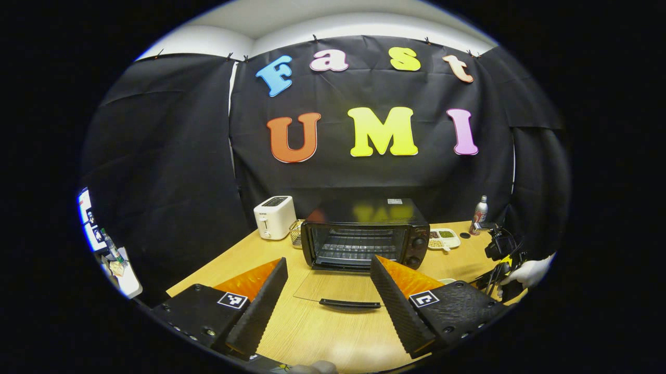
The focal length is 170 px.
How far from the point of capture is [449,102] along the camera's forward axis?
0.581 meters

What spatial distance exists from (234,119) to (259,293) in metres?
1.074

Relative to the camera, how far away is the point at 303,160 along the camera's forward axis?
818mm

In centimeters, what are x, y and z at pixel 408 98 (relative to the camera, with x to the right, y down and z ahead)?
(39.2, -53.1, 65.2)

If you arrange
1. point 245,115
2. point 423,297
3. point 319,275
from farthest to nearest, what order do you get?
point 245,115 > point 319,275 > point 423,297

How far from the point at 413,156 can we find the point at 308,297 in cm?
76.6

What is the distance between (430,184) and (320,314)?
2.480 feet

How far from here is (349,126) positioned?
0.745 metres

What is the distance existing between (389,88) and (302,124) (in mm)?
513

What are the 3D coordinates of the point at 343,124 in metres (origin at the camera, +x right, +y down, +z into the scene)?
(0.058, -0.369, 0.748)

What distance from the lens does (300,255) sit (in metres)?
0.533

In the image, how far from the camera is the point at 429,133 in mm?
669

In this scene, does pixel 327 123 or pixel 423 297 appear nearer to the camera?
pixel 423 297

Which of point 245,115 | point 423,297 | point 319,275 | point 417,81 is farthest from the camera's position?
point 245,115

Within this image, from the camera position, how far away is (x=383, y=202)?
51.0 centimetres

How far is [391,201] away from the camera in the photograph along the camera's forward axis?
20.04 inches

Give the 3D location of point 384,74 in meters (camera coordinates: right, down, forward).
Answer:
(0.284, -0.703, 0.638)

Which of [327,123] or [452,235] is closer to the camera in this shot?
[452,235]

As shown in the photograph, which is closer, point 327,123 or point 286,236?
point 286,236

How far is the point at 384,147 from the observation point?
0.738 metres

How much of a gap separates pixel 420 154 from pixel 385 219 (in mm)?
513

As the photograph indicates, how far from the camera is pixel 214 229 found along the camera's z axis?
0.737 m

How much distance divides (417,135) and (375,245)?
1.997ft
